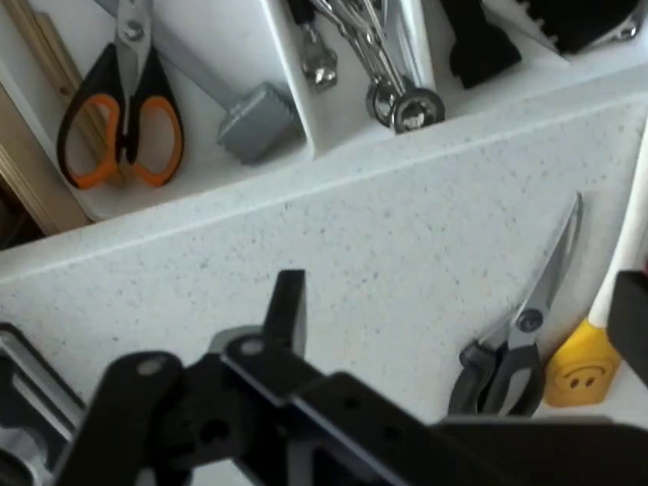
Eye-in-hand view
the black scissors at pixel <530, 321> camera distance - 0.402 meters.
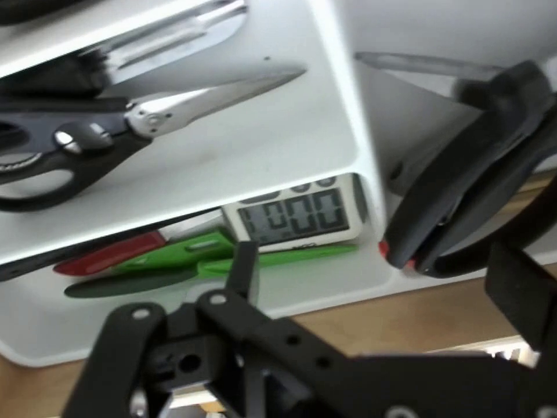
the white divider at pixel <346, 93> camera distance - 0.184 meters.
